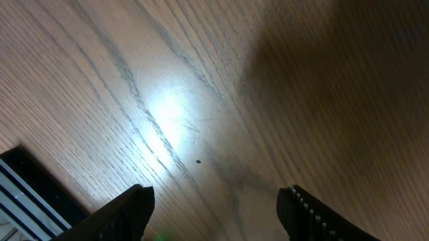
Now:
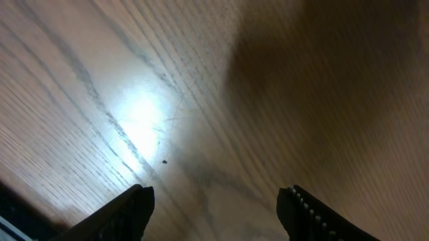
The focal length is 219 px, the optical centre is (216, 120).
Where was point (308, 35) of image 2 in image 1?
[355, 38]
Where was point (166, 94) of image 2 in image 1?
[204, 95]
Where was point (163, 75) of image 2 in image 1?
[203, 76]
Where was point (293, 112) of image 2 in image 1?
[333, 117]
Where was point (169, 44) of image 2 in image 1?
[211, 45]
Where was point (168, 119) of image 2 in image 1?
[205, 119]
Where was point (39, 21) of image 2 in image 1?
[92, 23]
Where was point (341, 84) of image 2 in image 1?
[388, 90]
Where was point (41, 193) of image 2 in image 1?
[81, 184]
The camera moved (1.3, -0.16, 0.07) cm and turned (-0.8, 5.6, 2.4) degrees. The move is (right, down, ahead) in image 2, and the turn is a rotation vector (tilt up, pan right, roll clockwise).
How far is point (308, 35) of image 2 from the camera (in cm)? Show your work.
Match in image 1: (355, 38)
Lens distortion: small
Without the rotation = (355, 38) rotated by (0.8, -5.6, -2.4) degrees = (324, 34)
Parallax in x = 324 - 308 = 16 px
Pixels from centre = 324 - 216 = 108 px
Depth = (focal length * move right - pixels from centre * move ahead) / parallax = (219 * 1.3 - 108 * 0.07) / 16 = (284.7 - 7.56) / 16 = 277.14 / 16 = 17.3 cm
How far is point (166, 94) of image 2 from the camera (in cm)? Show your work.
Match in image 1: (204, 95)
Lens distortion: small
Without the rotation = (204, 95) rotated by (0.8, -5.6, -2.4) degrees = (181, 93)
Parallax in x = 181 - 166 = 15 px
Pixels from centre = 181 - 216 = -35 px
Depth = (focal length * move right - pixels from centre * move ahead) / parallax = (219 * 1.3 - (-35) * 0.07) / 15 = (284.7 - (-2.45)) / 15 = 287.15 / 15 = 19.1 cm
